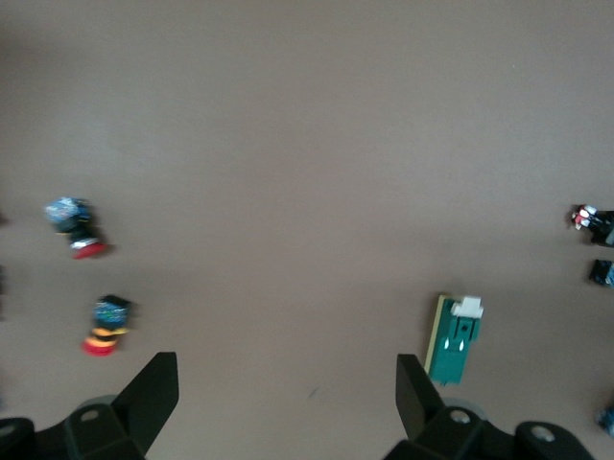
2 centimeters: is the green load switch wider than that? yes
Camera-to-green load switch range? 48.9 centimeters
